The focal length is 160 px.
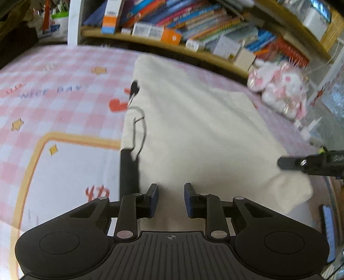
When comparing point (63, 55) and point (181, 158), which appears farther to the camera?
point (63, 55)

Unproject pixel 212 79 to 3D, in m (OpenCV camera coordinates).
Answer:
(0.113, -0.182, 0.404)

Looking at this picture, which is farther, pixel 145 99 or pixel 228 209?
pixel 145 99

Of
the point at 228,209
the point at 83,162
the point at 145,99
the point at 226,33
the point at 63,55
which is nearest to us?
the point at 228,209

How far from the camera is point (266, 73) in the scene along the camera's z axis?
39.4 cm

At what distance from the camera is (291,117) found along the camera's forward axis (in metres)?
0.421

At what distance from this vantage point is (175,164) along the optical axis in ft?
0.562

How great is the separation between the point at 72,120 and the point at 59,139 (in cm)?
3.7

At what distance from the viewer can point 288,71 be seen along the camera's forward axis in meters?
0.356

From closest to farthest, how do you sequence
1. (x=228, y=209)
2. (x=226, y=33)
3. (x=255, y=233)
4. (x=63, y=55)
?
(x=255, y=233) < (x=228, y=209) < (x=63, y=55) < (x=226, y=33)

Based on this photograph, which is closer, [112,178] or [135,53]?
[112,178]

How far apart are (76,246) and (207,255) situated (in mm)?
50

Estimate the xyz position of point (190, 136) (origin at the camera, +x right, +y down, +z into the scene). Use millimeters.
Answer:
(22, -11, 195)

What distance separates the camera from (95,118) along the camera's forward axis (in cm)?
20.2

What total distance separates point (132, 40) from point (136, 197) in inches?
17.52

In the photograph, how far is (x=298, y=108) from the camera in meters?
0.404

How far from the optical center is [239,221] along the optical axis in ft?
0.229

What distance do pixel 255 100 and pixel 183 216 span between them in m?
0.424

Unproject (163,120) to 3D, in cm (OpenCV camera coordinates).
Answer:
(-1.1, -3.2, 19.7)

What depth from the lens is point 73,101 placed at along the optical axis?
0.682ft

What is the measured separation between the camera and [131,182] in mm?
152

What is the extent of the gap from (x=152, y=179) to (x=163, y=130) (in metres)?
0.062

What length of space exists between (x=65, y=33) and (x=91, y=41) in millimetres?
126
